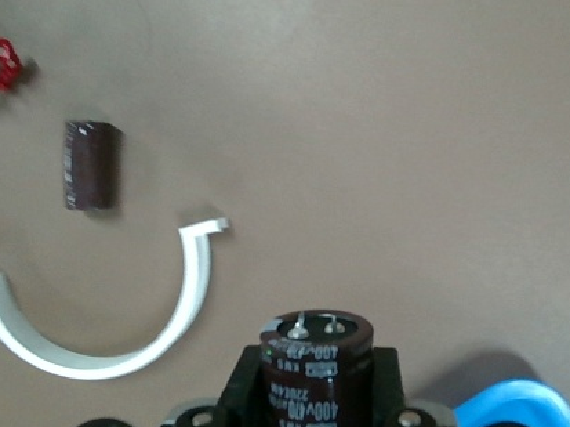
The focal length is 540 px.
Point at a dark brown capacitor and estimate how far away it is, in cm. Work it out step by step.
Location: (91, 140)
Edges: (88, 209), (92, 122)
Size in the image = sqrt((92 - 88)^2 + (209 - 122)^2) = 87 px
Real size ≈ 6.0 cm
Distance = focal length * real size / size in the image = 540 * 6.0 / 87 = 37.2 cm
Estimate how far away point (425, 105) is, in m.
0.38
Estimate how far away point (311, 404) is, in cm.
13.0
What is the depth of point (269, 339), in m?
0.14
